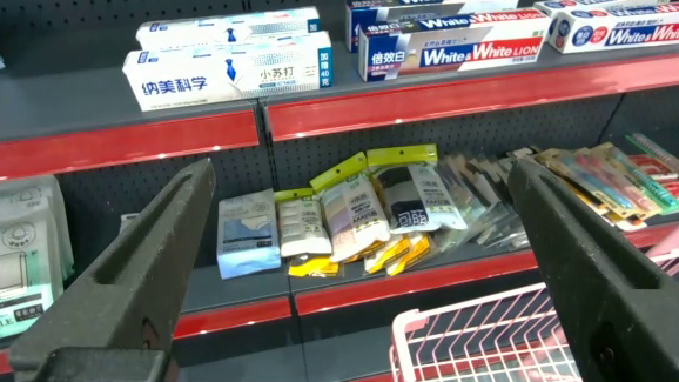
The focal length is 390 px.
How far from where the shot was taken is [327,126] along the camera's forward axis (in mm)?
438

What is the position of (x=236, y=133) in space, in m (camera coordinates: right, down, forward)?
(-0.116, -0.064, 0.428)

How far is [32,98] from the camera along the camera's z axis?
1.458 feet

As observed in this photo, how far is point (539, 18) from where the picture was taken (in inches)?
17.73

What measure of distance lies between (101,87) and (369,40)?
32.4 centimetres

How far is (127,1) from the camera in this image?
1.894ft

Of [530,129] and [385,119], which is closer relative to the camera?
[385,119]

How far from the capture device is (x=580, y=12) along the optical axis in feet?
1.63

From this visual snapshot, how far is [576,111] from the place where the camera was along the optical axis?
94.4cm

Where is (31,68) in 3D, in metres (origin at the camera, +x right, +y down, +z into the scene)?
(-0.406, -0.161, 0.495)

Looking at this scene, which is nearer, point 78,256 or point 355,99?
point 355,99

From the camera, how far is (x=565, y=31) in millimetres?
493

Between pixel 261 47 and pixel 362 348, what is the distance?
0.85 m

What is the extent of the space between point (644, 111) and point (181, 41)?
1.10m

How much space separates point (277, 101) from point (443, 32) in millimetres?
199

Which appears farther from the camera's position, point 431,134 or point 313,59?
point 431,134

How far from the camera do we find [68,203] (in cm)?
80.1
